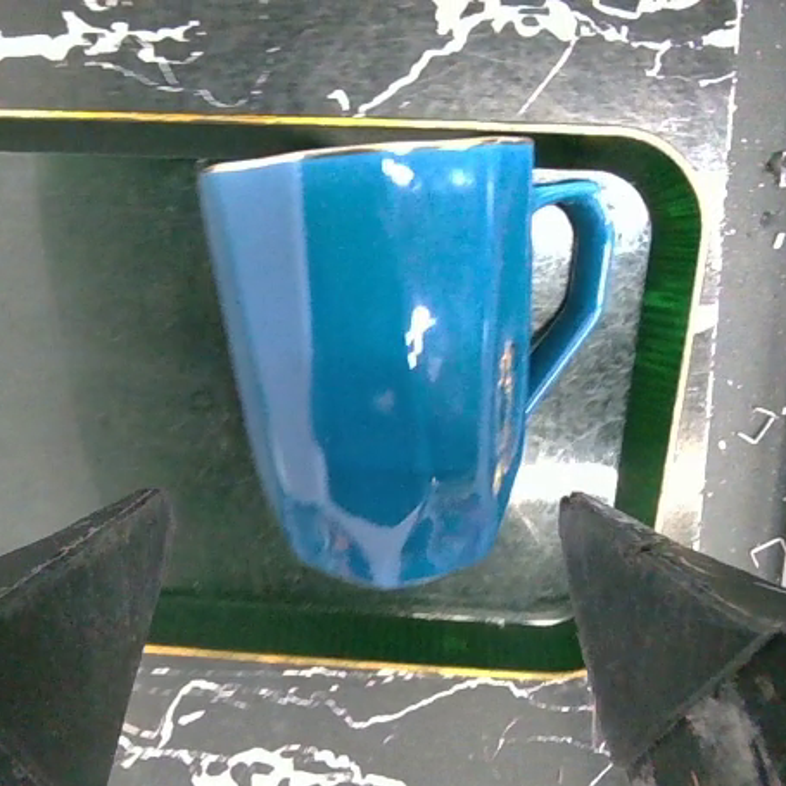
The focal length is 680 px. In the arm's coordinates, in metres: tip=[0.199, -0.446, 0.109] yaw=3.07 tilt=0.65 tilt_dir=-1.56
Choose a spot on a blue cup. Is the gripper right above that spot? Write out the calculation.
Blue cup: pixel (372, 266)
Going straight down, the gripper lands at: (364, 486)
Offset right in the image ≈ 0.001 m
Offset up in the image ≈ 0.052 m
Image right, in the arm's axes = (cos(yaw), sin(yaw)) = (cos(3.07), sin(3.07)) = (-0.997, 0.072)
Image up, in the arm's axes = (-sin(yaw), cos(yaw)) = (-0.072, -0.997)
Move = offset right × image right + offset up × image up = 0.001 × (-0.997, 0.072) + 0.052 × (-0.072, -0.997) = (-0.005, -0.052) m
Target = tip + move = (0.199, -0.446) + (-0.005, -0.052) = (0.194, -0.498) m
Distance to move = √((-0.005)² + (-0.052)²) = 0.052 m
Lined up (within 0.02 m)? 0.052 ≥ 0.02, so no
